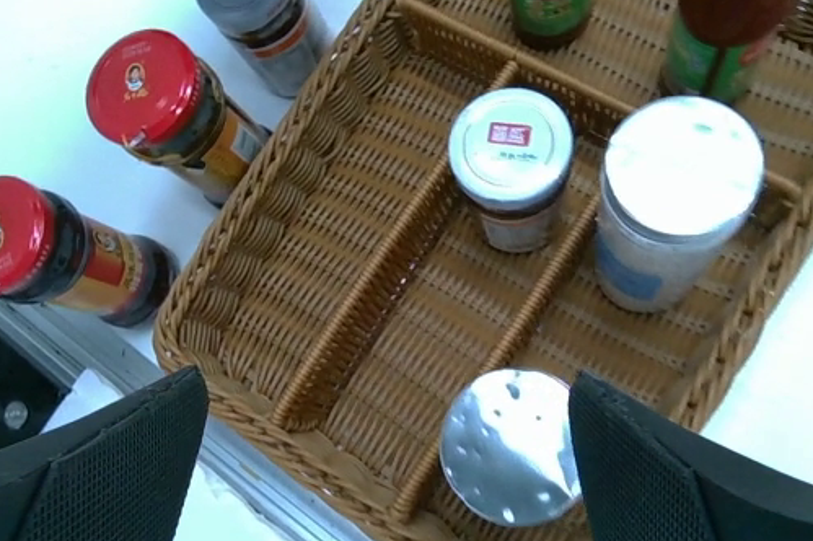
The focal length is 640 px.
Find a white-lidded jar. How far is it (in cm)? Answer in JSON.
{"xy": [681, 173], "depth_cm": 24.0}
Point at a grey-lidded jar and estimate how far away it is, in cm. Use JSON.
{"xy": [258, 7], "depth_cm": 37.7}
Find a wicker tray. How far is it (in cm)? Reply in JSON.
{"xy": [331, 232], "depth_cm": 43.4}
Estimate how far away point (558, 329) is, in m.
0.388
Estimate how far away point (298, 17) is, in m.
0.400
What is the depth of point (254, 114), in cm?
47.0
